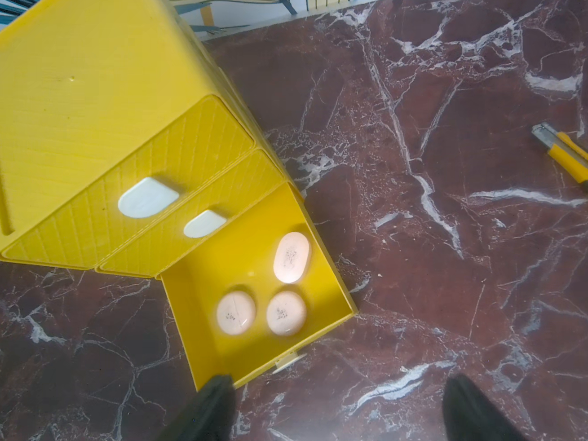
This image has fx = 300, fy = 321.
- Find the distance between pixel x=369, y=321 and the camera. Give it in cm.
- 35.6 cm
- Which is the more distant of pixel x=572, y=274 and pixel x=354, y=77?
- Pixel x=354, y=77
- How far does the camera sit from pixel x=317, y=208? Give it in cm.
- 41.5 cm
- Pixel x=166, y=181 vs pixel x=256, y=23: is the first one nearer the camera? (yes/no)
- Yes
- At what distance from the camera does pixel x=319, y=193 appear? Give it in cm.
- 41.9 cm
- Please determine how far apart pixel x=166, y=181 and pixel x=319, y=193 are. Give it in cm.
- 20.8 cm
